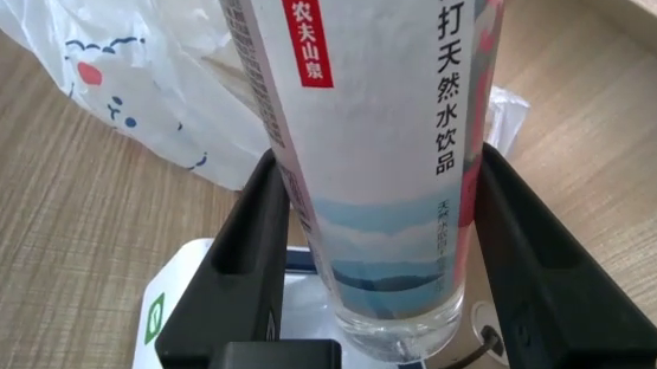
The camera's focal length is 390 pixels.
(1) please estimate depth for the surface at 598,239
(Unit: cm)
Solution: 35.7
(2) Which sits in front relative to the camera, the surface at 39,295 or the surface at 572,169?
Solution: surface at 39,295
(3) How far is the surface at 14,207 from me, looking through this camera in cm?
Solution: 19.2
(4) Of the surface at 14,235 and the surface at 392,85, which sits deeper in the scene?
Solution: surface at 14,235
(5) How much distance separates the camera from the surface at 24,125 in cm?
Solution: 22.0
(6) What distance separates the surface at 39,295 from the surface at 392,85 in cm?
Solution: 19.2
